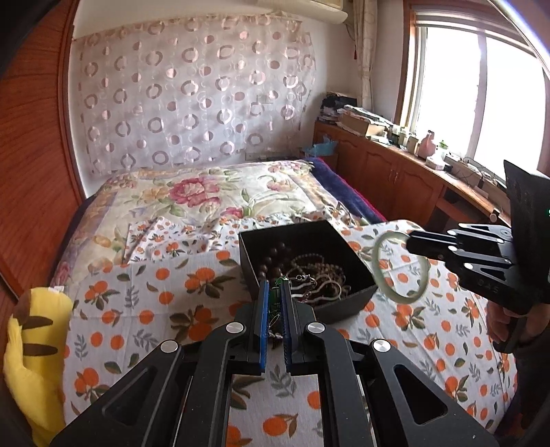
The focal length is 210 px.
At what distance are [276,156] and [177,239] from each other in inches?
65.44

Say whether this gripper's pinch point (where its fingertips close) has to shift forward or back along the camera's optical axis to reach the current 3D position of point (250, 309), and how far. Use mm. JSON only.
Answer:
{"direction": "back", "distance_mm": 35}

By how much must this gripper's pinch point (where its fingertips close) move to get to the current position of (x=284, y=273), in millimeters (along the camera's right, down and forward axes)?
(13, 18, 146)

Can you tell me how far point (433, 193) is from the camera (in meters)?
1.05

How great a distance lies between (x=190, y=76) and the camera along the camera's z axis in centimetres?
134.8

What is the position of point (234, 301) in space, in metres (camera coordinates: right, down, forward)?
(-0.049, 0.083, 0.246)

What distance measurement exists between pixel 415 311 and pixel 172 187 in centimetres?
115.6

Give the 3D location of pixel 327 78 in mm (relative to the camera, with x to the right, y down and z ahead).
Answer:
(562, -1650, 1751)

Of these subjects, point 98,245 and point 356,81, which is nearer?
point 98,245

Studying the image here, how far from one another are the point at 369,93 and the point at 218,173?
67.77 inches

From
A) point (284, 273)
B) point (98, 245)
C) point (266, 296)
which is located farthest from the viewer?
point (98, 245)

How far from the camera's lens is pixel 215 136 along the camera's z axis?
5.899 ft

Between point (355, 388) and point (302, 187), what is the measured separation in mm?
1130

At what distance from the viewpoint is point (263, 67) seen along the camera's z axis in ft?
4.94

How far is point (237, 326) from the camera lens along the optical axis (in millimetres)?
79

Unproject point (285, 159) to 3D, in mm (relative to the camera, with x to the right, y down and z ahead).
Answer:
(110, -778, 2104)

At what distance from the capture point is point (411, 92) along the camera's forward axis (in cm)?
132.7

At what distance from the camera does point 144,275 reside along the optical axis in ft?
0.84

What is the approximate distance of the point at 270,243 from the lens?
0.922 feet

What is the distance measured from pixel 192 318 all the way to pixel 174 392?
7.42 inches

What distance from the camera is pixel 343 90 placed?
187.2 centimetres

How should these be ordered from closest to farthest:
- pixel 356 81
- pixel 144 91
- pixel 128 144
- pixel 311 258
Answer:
pixel 311 258, pixel 144 91, pixel 128 144, pixel 356 81

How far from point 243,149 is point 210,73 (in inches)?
33.39

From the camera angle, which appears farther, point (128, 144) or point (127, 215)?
point (128, 144)

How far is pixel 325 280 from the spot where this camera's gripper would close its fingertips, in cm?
14.4

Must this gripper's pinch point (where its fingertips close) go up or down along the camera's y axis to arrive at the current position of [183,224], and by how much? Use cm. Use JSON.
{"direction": "up", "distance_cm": 7.2}

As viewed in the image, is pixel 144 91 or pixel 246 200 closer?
pixel 246 200
